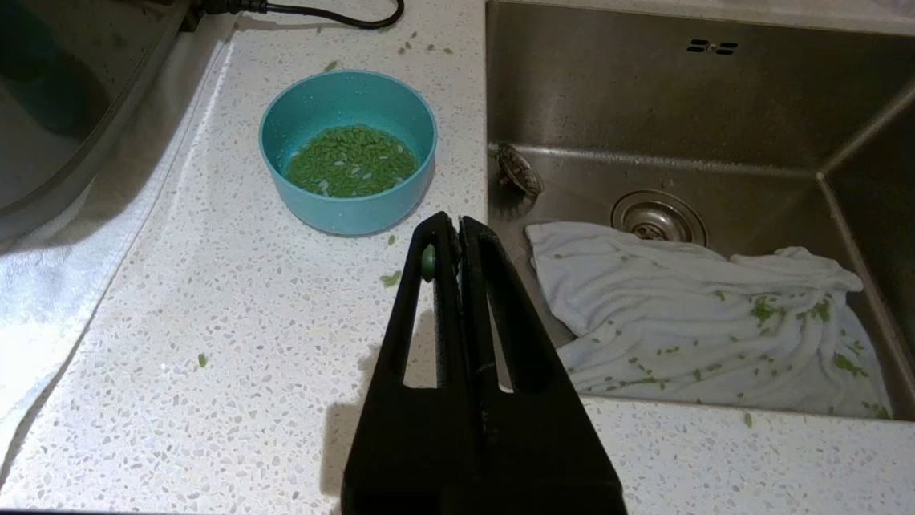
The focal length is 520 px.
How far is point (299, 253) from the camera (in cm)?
31.6
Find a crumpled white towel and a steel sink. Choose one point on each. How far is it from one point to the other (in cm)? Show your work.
Crumpled white towel: at (702, 318), depth ~ 49.7 cm
Steel sink: at (661, 87), depth ~ 53.3 cm
Offset across the image ~ 23.8 cm
Depth offset = 53.3 - 49.7 = 3.6 cm
Straight-line distance = sqrt(offset across the image**2 + depth offset**2) = sqrt(23.8**2 + 3.6**2) = 24.1 cm
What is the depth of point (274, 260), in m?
0.31
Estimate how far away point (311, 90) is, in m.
0.33
